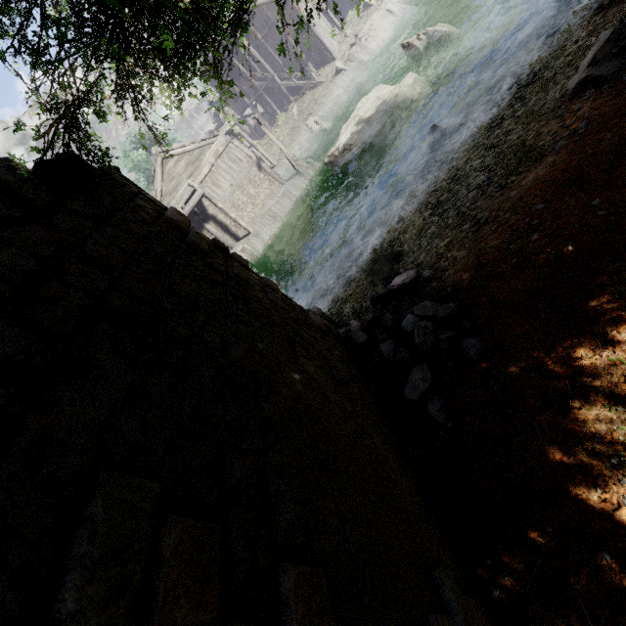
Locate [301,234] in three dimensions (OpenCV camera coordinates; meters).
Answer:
(-0.75, -5.26, 20.92)

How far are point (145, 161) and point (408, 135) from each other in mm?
36955

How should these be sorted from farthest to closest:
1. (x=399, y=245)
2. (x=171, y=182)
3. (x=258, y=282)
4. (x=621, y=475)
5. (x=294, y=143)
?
1. (x=294, y=143)
2. (x=171, y=182)
3. (x=399, y=245)
4. (x=258, y=282)
5. (x=621, y=475)

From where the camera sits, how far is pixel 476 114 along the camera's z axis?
1132cm

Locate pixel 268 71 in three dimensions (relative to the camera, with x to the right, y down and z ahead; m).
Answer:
(-4.59, -24.87, 32.28)

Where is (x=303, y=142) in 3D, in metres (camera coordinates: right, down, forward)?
(-0.88, -16.23, 29.77)

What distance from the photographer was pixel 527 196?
249 inches

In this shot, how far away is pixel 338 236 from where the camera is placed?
16188mm

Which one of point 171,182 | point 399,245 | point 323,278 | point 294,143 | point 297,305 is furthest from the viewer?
point 294,143

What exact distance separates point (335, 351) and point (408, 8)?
1343 inches

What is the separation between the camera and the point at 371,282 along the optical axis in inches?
406

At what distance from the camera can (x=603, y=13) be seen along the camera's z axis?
8.34 meters

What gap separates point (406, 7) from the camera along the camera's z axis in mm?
26750

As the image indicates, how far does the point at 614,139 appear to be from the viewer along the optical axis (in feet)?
17.6

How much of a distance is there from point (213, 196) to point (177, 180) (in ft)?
9.38

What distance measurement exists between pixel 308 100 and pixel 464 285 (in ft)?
111

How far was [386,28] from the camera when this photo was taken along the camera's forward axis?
88.8 ft

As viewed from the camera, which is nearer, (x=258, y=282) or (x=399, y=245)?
(x=258, y=282)

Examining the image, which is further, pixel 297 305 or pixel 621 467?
pixel 297 305

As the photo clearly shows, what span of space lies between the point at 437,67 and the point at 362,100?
14.9 feet

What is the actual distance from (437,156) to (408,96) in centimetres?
814

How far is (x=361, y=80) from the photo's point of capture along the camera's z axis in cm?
2664

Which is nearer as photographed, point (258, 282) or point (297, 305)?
point (258, 282)
